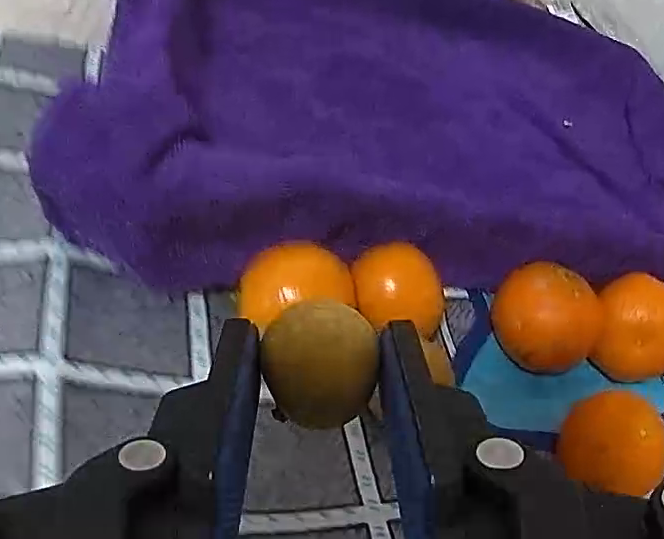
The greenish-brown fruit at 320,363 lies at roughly 4.5 inches from the camera.
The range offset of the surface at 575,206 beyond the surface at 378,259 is 3.8 inches.
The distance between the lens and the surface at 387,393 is 4.4 inches.
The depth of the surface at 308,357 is 4.5 inches.
